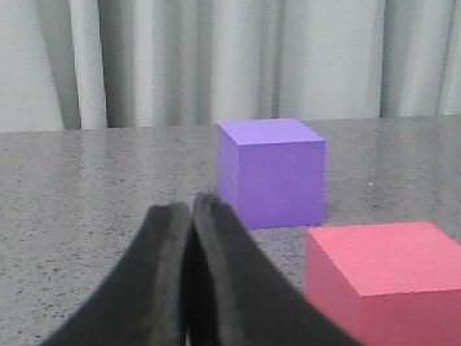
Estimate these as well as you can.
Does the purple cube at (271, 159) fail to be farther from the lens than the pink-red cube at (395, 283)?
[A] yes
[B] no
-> B
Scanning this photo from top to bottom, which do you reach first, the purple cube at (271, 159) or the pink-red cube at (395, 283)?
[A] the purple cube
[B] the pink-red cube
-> A
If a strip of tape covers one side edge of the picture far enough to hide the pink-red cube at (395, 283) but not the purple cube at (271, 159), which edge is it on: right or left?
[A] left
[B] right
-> B
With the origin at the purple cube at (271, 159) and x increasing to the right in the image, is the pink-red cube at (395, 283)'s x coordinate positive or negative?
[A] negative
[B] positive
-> B
